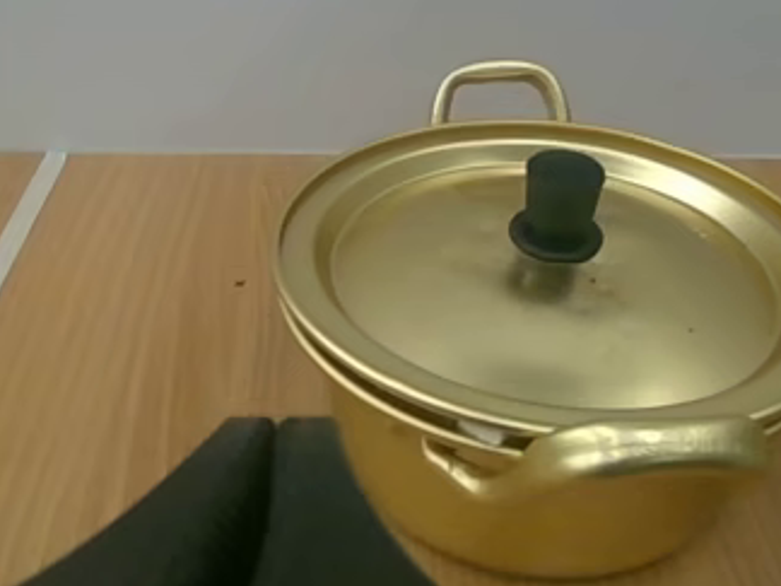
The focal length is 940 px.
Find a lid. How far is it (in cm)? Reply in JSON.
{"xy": [517, 273], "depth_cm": 27.0}
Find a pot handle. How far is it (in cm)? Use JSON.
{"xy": [726, 447], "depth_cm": 19.0}
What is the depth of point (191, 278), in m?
0.40
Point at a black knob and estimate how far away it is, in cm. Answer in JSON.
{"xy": [553, 230], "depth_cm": 27.3}
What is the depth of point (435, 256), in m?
0.28
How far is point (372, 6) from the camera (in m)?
0.45
